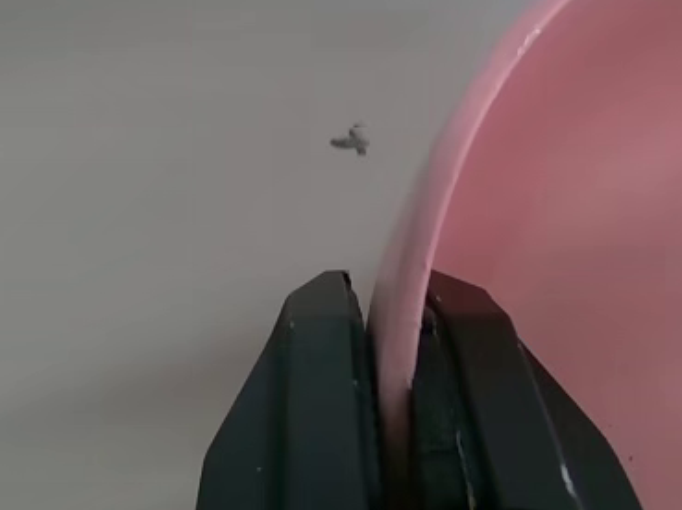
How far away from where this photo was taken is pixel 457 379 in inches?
2.70

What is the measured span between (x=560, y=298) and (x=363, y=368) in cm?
6.6

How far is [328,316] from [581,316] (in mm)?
68

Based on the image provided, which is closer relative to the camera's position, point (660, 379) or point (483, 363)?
point (483, 363)

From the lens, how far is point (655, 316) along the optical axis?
130mm

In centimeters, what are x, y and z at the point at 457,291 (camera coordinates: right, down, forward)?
(1.2, 0.4, 7.7)

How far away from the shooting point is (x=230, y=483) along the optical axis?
0.06m

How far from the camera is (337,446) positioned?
62mm

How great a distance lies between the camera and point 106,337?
0.404 feet

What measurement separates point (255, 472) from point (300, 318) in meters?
0.02

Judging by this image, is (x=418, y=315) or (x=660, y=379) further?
(x=660, y=379)

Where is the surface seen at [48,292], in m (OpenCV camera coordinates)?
(-0.052, 0.007, 0.127)

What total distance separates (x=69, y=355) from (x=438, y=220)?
76 millimetres

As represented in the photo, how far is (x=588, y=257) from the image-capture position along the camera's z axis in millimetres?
125

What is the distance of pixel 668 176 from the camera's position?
0.411 ft

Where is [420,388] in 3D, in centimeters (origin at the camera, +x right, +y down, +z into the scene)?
(0.7, 1.3, 7.0)

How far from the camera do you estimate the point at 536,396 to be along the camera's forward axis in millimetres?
68

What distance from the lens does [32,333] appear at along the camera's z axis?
0.12 meters

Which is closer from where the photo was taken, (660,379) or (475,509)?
(475,509)

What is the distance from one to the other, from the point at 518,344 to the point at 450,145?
21 millimetres
